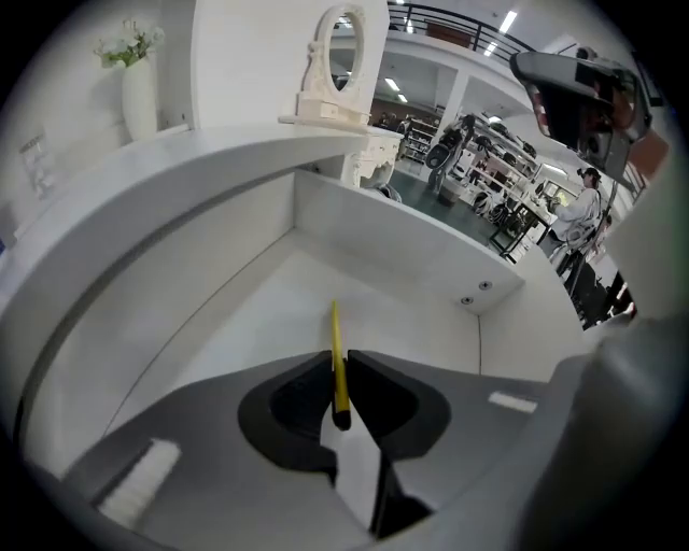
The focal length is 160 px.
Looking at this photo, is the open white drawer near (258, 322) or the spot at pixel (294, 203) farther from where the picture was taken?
the spot at pixel (294, 203)
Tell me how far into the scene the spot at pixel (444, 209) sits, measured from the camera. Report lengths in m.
2.233m
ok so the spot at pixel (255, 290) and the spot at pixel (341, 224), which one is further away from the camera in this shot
the spot at pixel (341, 224)
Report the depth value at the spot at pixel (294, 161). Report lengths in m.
0.076m
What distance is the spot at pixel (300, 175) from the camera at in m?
0.170m
